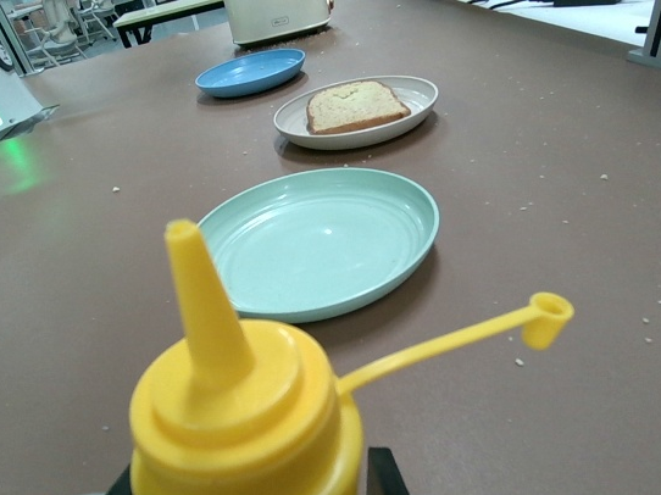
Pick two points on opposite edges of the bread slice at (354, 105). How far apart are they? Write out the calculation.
Physical span ≈ 10.7 cm
Edge pixels: (308, 116), (395, 97)
Apparent span = √((395 - 308)² + (116 - 97)²) = 89 px
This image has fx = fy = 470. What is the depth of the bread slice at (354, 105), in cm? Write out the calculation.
Distance from the camera = focal length × physical span / apparent span = 470 × 10.7 / 89 = 56.5 cm
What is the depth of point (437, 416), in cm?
24.2
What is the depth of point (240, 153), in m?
0.59
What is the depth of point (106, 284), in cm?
40.9
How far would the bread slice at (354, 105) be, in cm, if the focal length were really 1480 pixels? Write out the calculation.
Distance from the camera = focal length × physical span / apparent span = 1480 × 10.7 / 89 = 177.9 cm
